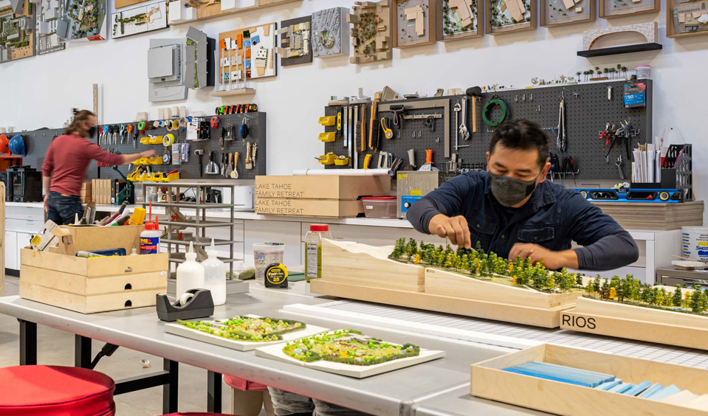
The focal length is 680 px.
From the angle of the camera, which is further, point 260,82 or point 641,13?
point 260,82

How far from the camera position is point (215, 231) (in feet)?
15.0

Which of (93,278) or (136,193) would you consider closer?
(93,278)

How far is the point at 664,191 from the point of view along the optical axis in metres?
3.40

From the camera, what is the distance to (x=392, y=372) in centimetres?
123

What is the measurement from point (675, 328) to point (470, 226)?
1.09m

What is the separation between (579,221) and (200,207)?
1292 mm

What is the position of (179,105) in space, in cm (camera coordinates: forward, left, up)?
(647, 167, 98)

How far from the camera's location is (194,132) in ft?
19.9

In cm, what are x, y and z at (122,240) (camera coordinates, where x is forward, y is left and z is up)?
(207, 71, -10)

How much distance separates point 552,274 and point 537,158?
655mm

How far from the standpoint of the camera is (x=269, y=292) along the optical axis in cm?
214

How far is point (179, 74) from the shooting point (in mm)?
6349

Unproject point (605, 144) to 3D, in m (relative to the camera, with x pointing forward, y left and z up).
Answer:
(3.86, -1.44, 0.37)

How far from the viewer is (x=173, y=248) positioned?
2218mm

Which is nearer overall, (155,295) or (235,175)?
(155,295)

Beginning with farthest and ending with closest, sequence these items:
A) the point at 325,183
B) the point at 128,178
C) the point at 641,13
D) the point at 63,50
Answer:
the point at 63,50, the point at 128,178, the point at 325,183, the point at 641,13

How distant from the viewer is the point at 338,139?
5128mm

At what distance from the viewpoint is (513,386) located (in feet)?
3.39

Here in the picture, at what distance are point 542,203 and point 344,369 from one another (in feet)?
4.50

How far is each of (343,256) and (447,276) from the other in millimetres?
351

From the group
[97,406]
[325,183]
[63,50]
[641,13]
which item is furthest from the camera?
[63,50]

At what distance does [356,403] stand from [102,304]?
0.96 metres
